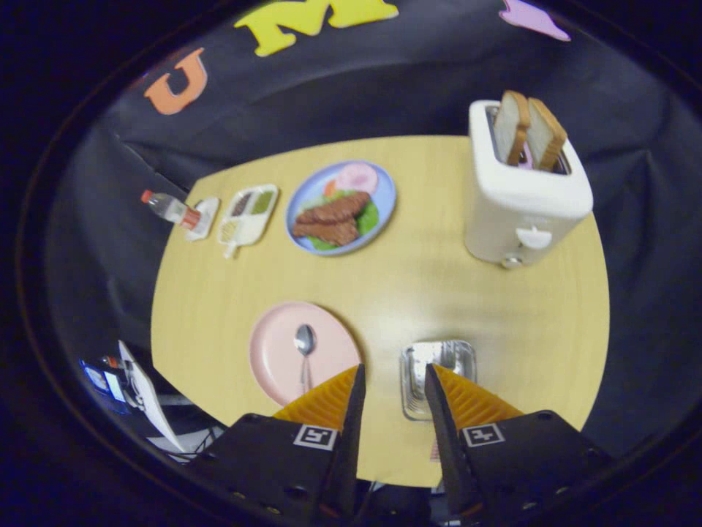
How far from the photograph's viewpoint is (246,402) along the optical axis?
0.34 metres

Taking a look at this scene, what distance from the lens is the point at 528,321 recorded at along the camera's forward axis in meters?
0.24

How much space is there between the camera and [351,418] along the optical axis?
8.3 cm

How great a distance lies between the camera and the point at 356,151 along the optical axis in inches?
17.83

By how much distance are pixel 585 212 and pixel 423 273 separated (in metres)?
0.23

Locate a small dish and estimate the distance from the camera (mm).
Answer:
(205,218), 537 mm

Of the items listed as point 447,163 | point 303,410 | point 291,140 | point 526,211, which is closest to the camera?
point 303,410

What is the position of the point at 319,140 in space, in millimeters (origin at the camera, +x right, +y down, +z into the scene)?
(-106, -398, 580)

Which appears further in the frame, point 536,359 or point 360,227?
point 360,227

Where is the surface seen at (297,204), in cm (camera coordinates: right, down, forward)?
(-10.3, -12.5, 42.2)

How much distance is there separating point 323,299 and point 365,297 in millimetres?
66

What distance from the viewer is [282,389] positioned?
1.056 feet

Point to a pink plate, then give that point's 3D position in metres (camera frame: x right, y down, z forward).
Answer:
[279,351], at (-0.122, 0.160, 0.346)

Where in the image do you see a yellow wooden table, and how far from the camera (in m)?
(396, 293), 0.323 m

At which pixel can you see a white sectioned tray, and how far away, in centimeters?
[248, 214], 46.6 centimeters

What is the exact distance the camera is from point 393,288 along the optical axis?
327mm

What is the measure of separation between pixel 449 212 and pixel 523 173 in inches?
7.51

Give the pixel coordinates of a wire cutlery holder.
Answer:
(420, 370)

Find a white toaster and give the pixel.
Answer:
[524,197]

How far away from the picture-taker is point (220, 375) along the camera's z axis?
37.8 cm

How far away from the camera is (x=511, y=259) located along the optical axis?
0.761ft

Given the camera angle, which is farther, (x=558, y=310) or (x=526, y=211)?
(x=558, y=310)

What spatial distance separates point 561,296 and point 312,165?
549mm
